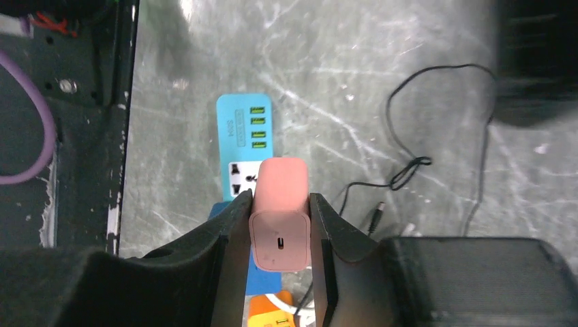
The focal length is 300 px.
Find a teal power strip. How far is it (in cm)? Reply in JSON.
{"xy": [243, 109], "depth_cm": 26.4}
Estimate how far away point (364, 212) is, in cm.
32.5
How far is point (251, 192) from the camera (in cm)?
15.1
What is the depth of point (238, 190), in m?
0.279
